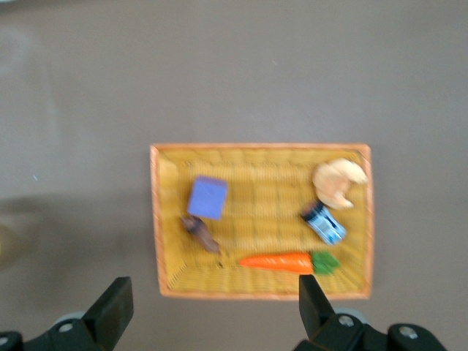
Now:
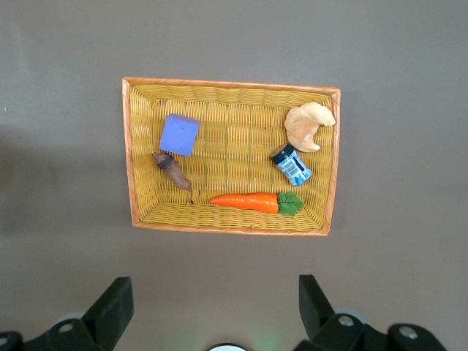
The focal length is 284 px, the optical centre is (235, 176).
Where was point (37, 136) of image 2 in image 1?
[65, 202]
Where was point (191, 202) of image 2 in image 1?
[220, 265]
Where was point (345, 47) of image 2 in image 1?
[368, 102]
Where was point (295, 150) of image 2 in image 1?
[325, 207]
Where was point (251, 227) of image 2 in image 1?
[285, 289]
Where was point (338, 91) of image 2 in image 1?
[365, 146]
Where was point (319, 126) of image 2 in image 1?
[350, 182]
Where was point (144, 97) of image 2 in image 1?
[171, 161]
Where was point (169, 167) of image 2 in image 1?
[197, 230]
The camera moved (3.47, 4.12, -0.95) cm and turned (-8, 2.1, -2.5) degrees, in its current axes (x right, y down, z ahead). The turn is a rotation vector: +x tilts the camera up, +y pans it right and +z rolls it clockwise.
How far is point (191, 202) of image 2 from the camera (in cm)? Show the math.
Same point in image 1: (220, 265)
Lens distortion: small
Without the rotation = (220, 265) rotated by (8, -2.1, 2.5) degrees = (207, 222)
Shift in y = 222 - 202 = 20 px
Pixels from centre = 222 - 176 = 46 px
Depth = (focal length · move down - pixels from centre · move ahead) / shift = (284 · 4.12 - 46 · (-0.95)) / 20 = (1170.08 - (-43.7)) / 20 = 1213.78 / 20 = 60.7 cm
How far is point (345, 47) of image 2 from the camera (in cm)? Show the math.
Same point in image 1: (368, 102)
Lens distortion: small
Without the rotation = (368, 102) rotated by (8, -2.1, 2.5) degrees = (365, 65)
Shift in x = 365 - 345 = 20 px
Pixels from centre = 365 - 235 = 130 px
Depth = (focal length · move right - pixels from centre · move ahead) / shift = (284 · 3.47 - 130 · (-0.95)) / 20 = (985.48 - (-123.5)) / 20 = 1108.98 / 20 = 55.4 cm
